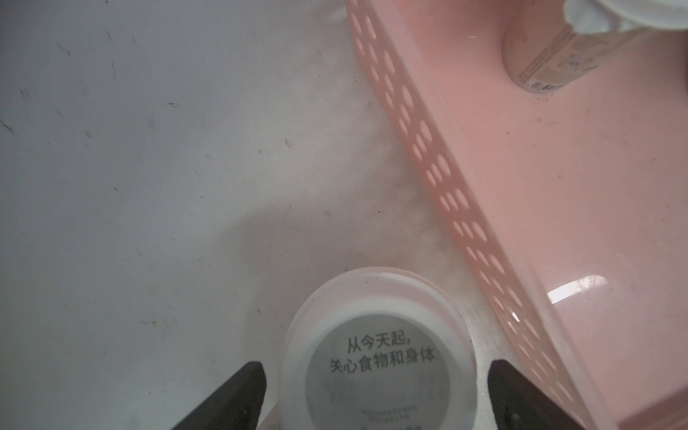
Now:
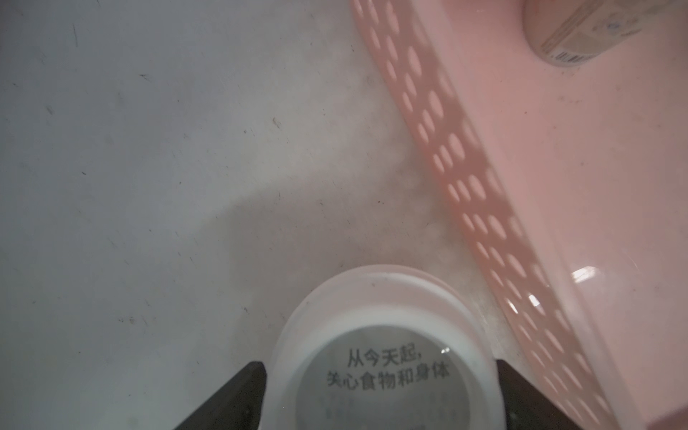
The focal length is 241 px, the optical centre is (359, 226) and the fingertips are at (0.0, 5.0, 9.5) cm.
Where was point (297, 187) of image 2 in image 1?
[306, 200]
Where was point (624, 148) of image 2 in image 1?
[595, 163]
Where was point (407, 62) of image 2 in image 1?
[402, 95]
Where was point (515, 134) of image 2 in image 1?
[499, 151]
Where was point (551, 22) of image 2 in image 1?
[525, 58]
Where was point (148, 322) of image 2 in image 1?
[169, 324]
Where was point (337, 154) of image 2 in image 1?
[341, 170]
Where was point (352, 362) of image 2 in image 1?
[351, 348]
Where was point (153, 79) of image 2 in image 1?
[181, 108]
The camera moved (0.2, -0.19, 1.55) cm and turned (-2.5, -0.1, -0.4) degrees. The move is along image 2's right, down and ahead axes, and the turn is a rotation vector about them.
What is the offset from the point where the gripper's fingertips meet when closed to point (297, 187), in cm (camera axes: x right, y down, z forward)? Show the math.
Same point in image 1: (306, 200)
Lens distortion: small
Without the rotation = (306, 200) rotated by (2.5, 0.1, 0.4) degrees = (306, 189)
Parallax in x = 306 - 297 = 9 px, too small to triangulate
Depth by eye ≈ 13.6 cm
Right of the camera ≈ -3.5 cm
Down from the camera ≈ -2.0 cm
From the fingertips = (right, down, depth) - fingertips = (-3.5, -2.0, 13.6) - (0.0, 5.0, 9.5) = (-3.5, -7.0, 4.1) cm
Between the fingers? no
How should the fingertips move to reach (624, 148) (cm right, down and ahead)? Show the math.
Same point in image 1: (595, 163)
Lens distortion: small
Without the rotation = (595, 163) rotated by (2.5, 0.1, 0.4) degrees = (599, 153)
Parallax in x = 599 - 624 = -25 px
Pixels from centre = 599 - 359 = 240 px
Depth = (focal length * move right - pixels from centre * move ahead) / parallax = (241 * 0.2 - 240 * 1.55) / (-25) = (48.2 - 372) / (-25) = -323.8 / (-25) = 13.0 cm
Right of the camera ≈ 14.3 cm
Down from the camera ≈ -4.0 cm
From the fingertips = (right, down, depth) - fingertips = (14.3, -4.0, 13.0) - (0.0, 5.0, 9.5) = (14.3, -9.0, 3.5) cm
Between the fingers? no
